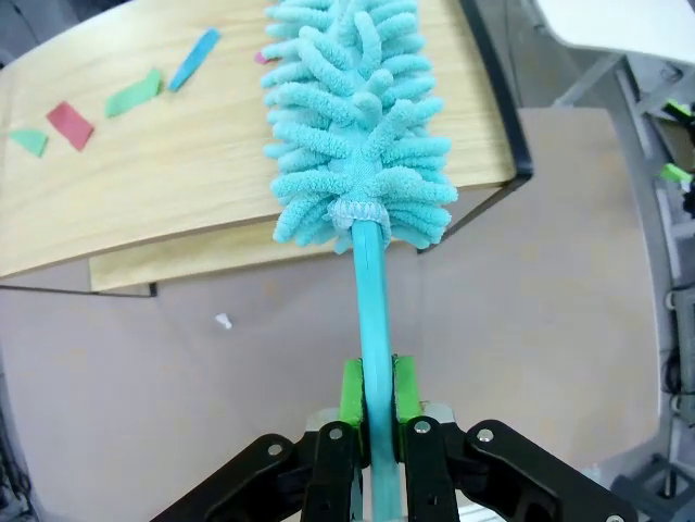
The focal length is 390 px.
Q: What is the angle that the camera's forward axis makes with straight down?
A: approx. 5°
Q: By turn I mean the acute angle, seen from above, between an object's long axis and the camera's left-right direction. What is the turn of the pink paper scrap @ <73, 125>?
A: approx. 38°
